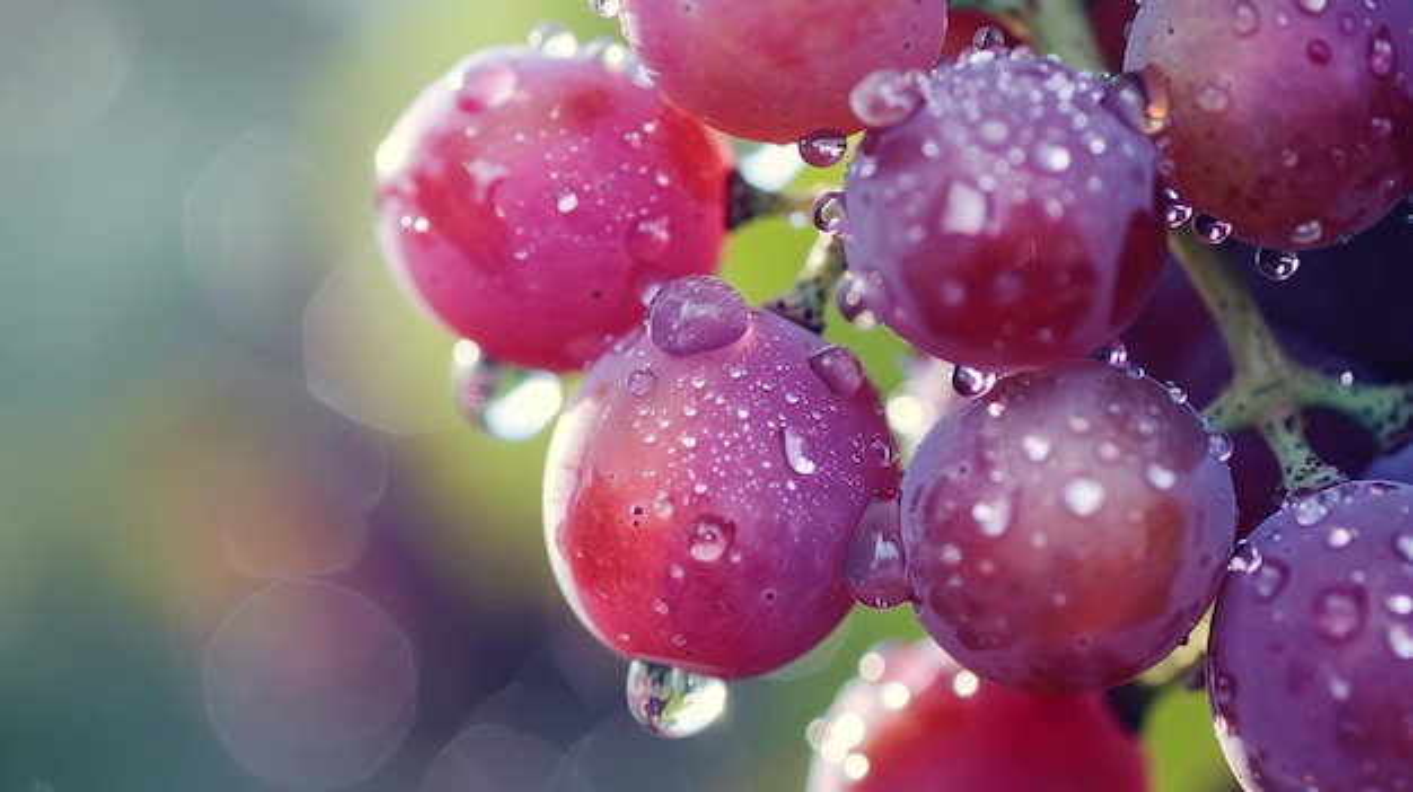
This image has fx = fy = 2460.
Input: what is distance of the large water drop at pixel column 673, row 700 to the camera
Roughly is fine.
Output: about 13 centimetres
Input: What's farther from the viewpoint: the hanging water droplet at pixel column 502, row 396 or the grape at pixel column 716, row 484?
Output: the hanging water droplet
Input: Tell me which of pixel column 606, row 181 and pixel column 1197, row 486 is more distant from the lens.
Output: pixel column 606, row 181
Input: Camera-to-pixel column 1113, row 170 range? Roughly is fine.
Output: about 12 centimetres
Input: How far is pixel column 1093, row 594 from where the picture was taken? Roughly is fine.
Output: about 12 centimetres
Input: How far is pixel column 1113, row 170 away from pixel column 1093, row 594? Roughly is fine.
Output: about 2 centimetres
